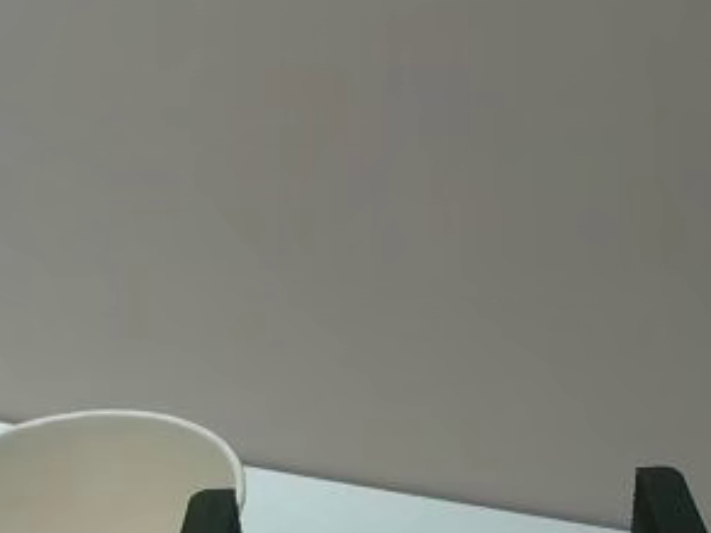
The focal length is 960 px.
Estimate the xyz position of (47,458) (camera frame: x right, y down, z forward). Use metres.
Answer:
(-0.092, 0.058, 0.298)

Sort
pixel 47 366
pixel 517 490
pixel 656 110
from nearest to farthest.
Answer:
pixel 656 110
pixel 517 490
pixel 47 366

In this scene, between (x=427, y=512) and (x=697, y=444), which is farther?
(x=427, y=512)

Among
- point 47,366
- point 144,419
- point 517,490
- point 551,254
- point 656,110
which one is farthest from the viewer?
point 47,366

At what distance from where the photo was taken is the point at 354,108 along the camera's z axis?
391 millimetres

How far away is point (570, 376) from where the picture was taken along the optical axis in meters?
0.405

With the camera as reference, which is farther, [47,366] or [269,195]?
[47,366]

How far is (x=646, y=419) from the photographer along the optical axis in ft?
1.318

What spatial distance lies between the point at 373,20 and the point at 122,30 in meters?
0.113

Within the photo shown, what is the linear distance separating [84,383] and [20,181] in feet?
0.351

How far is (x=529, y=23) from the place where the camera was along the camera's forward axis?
355 mm

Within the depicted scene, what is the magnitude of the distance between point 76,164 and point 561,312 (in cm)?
22.9

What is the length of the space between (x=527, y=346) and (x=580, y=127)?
0.099 meters

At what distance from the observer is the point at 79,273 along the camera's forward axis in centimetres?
47.0

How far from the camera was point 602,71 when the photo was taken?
352 mm

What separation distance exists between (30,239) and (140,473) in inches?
8.30

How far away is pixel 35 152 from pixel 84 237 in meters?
0.045

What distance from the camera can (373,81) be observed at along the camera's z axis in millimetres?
384

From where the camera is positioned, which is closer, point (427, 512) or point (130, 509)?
point (130, 509)

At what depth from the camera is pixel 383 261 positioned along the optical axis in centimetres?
41.3

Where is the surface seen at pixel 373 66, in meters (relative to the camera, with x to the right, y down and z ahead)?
(0.008, -0.080, 0.381)

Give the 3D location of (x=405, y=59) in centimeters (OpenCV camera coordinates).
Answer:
(2.0, -8.2, 37.6)

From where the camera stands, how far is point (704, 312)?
0.375 meters
